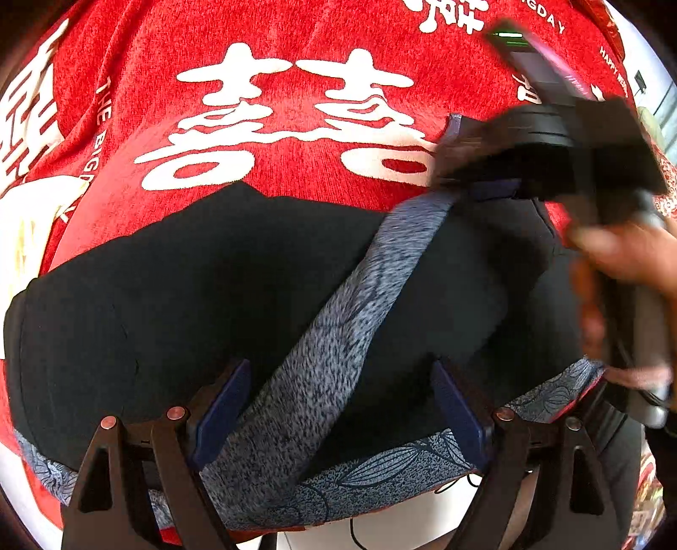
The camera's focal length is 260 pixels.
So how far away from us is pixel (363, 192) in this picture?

20.0 centimeters

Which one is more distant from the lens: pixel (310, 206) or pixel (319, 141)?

Pixel (319, 141)

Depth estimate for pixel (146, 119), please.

27.1 centimeters

